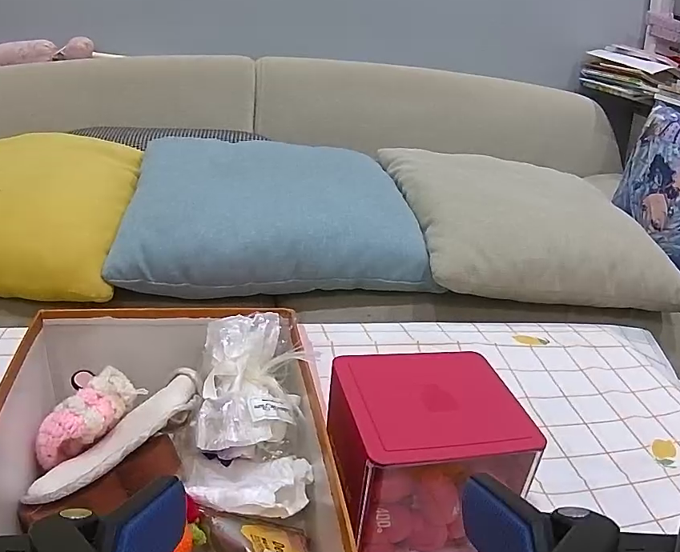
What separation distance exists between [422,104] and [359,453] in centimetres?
121.8

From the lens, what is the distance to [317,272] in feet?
2.461

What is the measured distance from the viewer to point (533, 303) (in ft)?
2.651

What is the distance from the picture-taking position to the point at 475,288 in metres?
0.765

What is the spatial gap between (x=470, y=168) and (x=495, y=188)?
0.313ft

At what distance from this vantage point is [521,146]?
1.475 m

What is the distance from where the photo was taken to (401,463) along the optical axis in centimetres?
32.6

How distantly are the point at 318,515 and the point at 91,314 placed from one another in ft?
0.824

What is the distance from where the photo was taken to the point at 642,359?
70.3 centimetres

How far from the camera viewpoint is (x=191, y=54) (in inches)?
56.69

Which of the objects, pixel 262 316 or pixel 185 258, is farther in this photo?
pixel 185 258

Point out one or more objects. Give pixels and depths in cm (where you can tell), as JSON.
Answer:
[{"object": "sofa", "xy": [242, 90], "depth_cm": 134.2}, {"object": "red-lidded clear container", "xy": [434, 402]}, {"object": "pink crocheted toy", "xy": [78, 426], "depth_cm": 39.3}]

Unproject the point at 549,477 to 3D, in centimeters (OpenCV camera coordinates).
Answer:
(19.0, 17.6, 49.0)

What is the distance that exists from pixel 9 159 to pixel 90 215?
25.8 cm

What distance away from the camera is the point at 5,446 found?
340 mm

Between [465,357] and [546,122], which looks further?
[546,122]

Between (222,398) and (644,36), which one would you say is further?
(644,36)

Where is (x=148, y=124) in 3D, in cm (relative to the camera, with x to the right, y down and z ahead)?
(-43.4, -35.6, 129.6)
